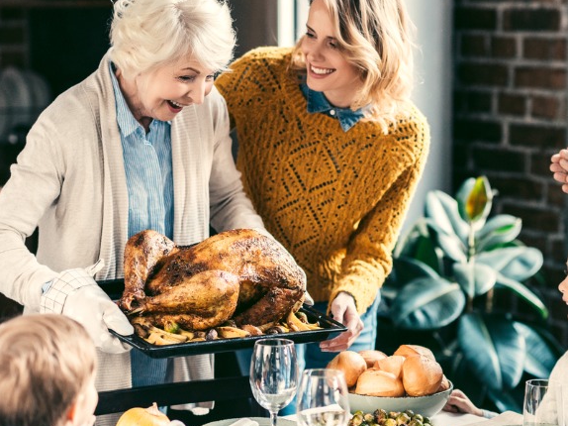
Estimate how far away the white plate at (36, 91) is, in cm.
468.4
